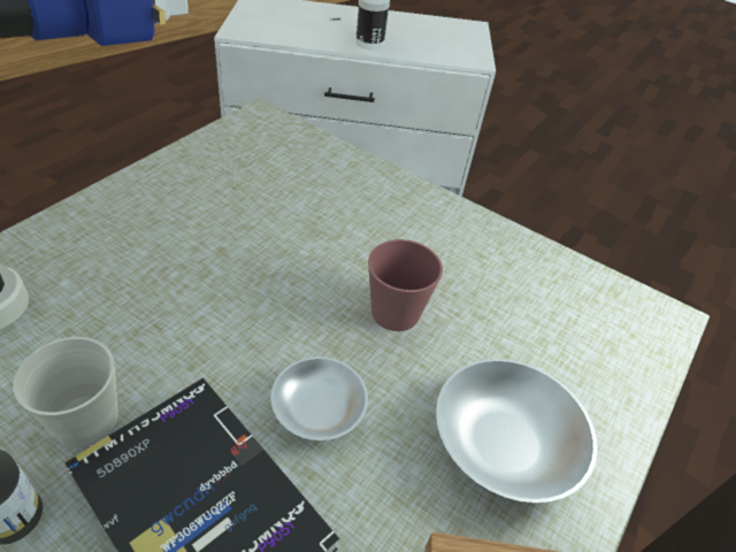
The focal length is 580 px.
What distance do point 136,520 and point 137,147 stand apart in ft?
6.203

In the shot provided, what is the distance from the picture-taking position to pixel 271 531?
1.658ft

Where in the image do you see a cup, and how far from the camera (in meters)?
[404,274], 0.732 meters

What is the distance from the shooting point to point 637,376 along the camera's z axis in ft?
2.311

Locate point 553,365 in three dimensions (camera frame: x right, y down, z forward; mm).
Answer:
(222, 107, 703)

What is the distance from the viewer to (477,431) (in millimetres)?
624

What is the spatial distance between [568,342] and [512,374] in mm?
121

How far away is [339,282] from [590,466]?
363 mm

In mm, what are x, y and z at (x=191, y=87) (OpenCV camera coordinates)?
(-763, -812, 2473)

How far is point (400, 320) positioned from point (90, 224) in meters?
0.453

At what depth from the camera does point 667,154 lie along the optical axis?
2458 mm

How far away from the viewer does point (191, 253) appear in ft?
2.532

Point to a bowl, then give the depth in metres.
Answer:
(516,430), 0.630 metres

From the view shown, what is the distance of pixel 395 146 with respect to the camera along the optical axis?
59.10 inches

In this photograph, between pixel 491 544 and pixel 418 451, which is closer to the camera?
pixel 491 544

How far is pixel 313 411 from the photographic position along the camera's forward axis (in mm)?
619

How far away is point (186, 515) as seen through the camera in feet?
1.662

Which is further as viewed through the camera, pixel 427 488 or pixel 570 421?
pixel 570 421
